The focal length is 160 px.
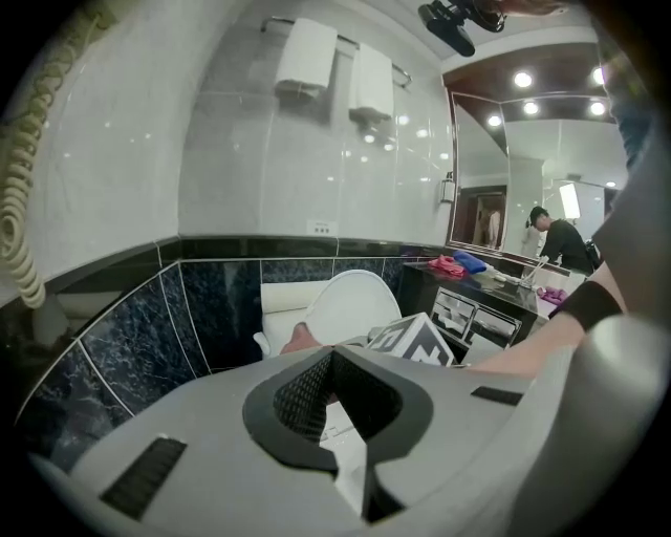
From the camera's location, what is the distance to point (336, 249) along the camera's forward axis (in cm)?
51.1

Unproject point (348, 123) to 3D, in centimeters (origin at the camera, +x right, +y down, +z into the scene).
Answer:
(5.3, -46.1, 40.8)

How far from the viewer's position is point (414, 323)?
13.6cm

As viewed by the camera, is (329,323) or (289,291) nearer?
(329,323)

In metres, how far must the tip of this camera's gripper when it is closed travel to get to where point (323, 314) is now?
0.212

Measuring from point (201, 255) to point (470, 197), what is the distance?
126.4 centimetres

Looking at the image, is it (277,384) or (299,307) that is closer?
(277,384)

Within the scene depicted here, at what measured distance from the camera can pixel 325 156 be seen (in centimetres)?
41.4

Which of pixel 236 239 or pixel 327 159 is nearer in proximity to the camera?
pixel 236 239

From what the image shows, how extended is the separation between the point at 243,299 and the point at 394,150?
0.740 meters

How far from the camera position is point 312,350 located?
0.100 metres

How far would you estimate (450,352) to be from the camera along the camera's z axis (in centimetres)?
12.9

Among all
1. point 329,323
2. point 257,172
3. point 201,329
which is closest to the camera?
point 329,323

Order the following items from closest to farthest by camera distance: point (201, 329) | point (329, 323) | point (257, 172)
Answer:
point (329, 323)
point (257, 172)
point (201, 329)

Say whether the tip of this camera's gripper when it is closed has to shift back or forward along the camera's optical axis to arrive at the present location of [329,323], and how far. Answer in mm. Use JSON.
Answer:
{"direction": "forward", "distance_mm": 216}

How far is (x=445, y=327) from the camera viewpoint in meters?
0.502

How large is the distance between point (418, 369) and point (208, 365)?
666mm

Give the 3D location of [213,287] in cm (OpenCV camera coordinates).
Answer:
(-33.1, 6.1, 38.1)

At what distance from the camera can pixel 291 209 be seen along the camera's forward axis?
1.380ft

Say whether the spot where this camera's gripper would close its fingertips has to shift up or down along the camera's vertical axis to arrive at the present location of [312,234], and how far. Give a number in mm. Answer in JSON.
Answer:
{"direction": "up", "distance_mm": 149}

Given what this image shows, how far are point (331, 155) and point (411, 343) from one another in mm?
504

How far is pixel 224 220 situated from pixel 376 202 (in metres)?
0.483

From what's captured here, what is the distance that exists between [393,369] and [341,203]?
47.7cm

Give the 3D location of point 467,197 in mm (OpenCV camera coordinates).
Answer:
(792, -403, 724)

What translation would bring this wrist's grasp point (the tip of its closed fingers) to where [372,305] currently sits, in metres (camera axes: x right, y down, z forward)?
(0.091, 0.044, 0.268)

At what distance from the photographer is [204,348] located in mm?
404

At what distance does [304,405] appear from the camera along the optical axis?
2.77 inches
